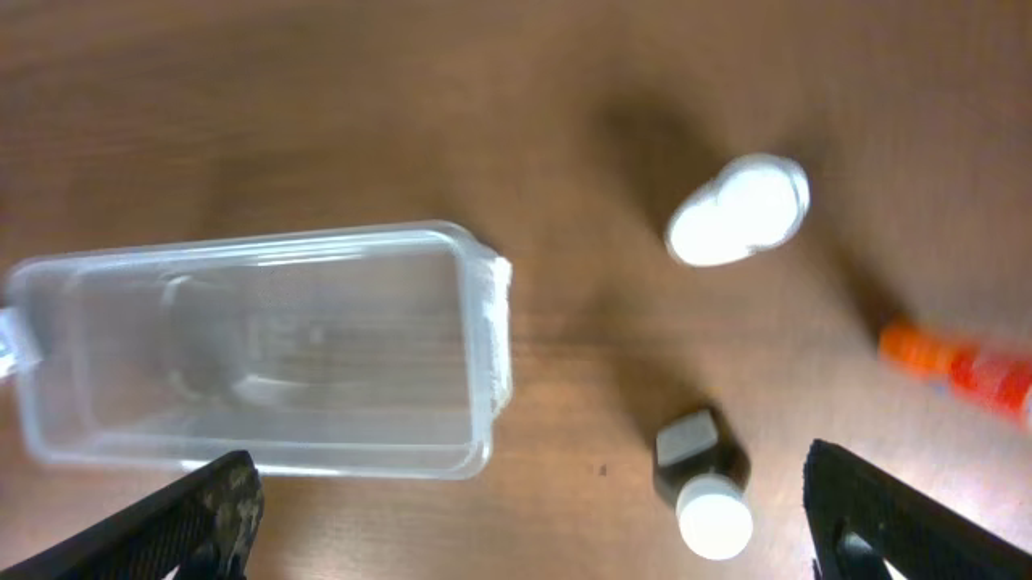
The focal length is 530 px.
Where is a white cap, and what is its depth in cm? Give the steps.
Location: (715, 516)
Edges: (680, 532), (745, 502)
Apparent size = √((745 - 680)² + (532 - 502)²) = 72 px
Actual size ≈ 3.1 cm
Depth = focal length × actual size / apparent size = 530 × 3.1 / 72 = 22.8 cm
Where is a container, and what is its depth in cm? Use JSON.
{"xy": [299, 347], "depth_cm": 40.2}
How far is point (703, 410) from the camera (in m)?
0.332
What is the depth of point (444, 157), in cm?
36.4
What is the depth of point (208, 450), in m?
0.325
